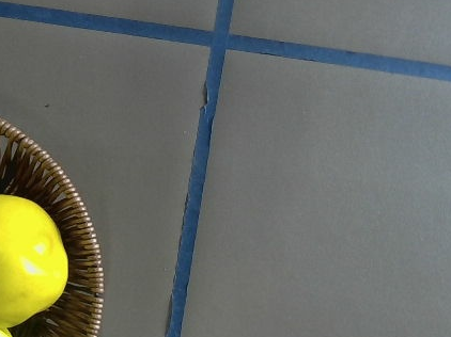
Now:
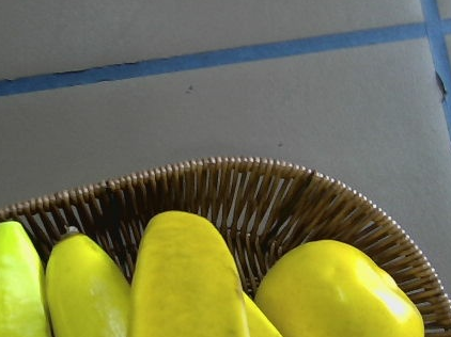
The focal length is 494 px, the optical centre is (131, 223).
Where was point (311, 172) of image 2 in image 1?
[23, 137]
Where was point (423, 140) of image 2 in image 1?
[171, 139]
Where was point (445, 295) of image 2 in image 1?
[99, 269]
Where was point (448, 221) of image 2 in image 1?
[167, 214]
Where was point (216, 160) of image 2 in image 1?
out of view
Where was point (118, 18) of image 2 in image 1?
out of view
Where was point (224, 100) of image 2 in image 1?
[10, 52]
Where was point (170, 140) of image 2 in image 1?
out of view
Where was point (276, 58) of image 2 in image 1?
[67, 26]
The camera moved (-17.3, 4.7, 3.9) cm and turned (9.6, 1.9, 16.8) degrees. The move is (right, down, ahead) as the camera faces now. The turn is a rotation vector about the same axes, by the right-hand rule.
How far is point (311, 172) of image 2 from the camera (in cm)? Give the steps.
In image 1: (23, 137)
Lens distortion: small
Corrected for the turn = (23, 137) rotated by (-9.6, -1.9, -16.8) degrees = (-1, 256)
Disparity in x = -1 − 311 = -312 px
Pixels from centre = -1 − 131 = -132 px
Depth = (focal length × move right − pixels from centre × move ahead) / disparity = (494 × (-17.3) − (-132) × 3.9) / (-312) = (-8546.2 − (-514.8)) / (-312) = -8031.4 / (-312) = 25.7 cm
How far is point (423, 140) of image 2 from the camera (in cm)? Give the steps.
In image 1: (171, 139)
Lens distortion: small
Corrected for the turn = (171, 139) rotated by (-9.6, -1.9, -16.8) degrees = (141, 216)
Disparity in x = 141 − 423 = -282 px
Pixels from centre = 141 − 131 = 10 px
Depth = (focal length × move right − pixels from centre × move ahead) / disparity = (494 × (-17.3) − 10 × 3.9) / (-282) = (-8546.2 − 39) / (-282) = -8585.2 / (-282) = 30.4 cm
